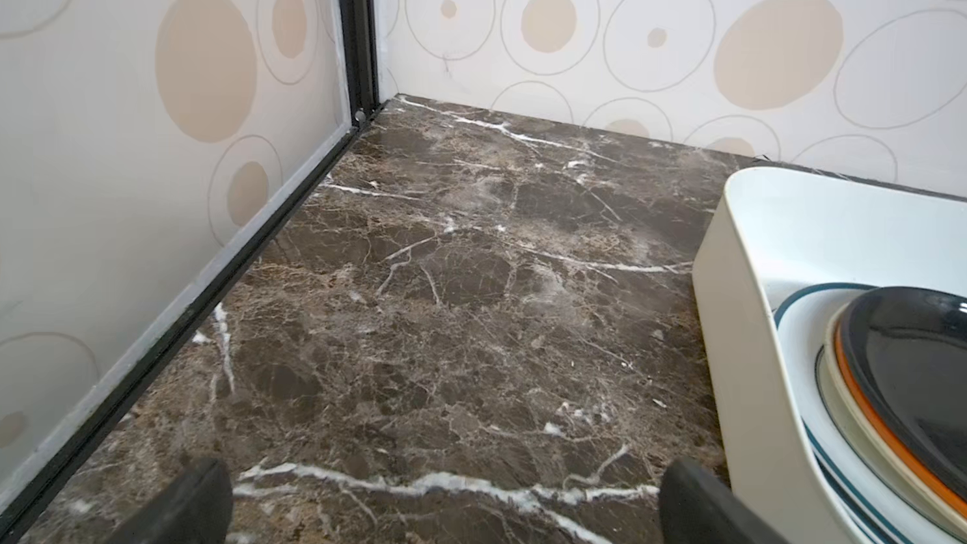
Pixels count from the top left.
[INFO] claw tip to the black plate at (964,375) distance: 12 inches
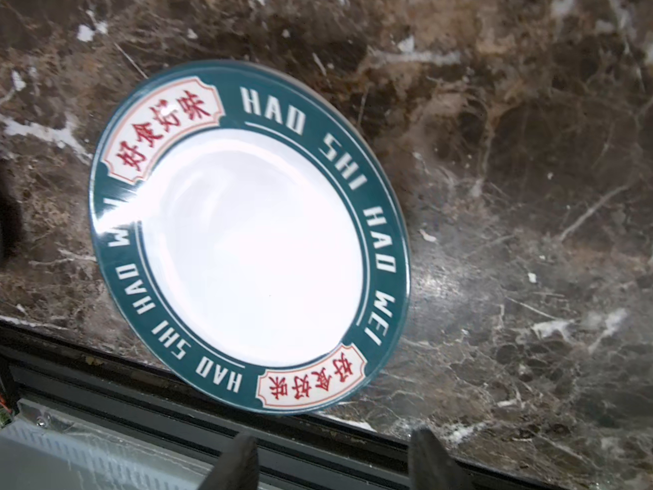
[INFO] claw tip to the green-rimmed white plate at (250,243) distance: 5 inches
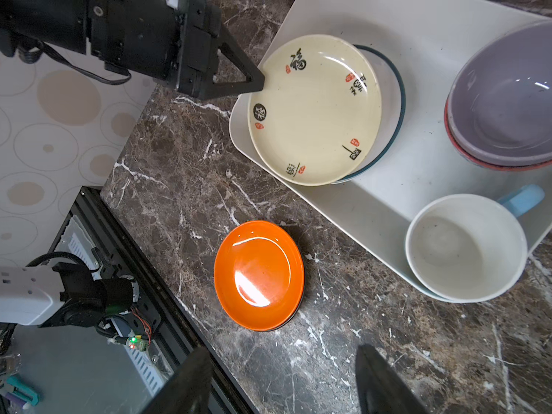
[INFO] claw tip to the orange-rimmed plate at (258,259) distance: 12 inches
